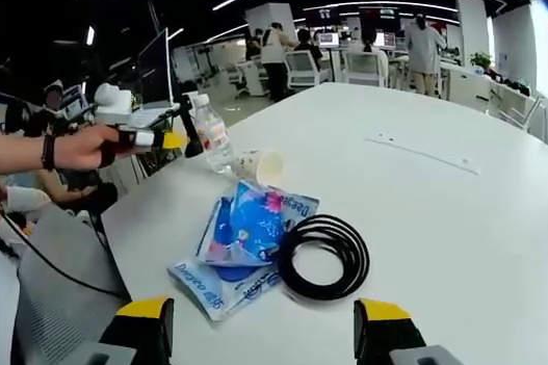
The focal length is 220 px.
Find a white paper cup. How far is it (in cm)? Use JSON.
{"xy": [262, 166], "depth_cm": 38.0}
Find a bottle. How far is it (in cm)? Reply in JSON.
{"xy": [209, 125], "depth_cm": 41.6}
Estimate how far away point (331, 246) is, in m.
0.272
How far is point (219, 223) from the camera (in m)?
0.320
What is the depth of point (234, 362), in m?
0.182
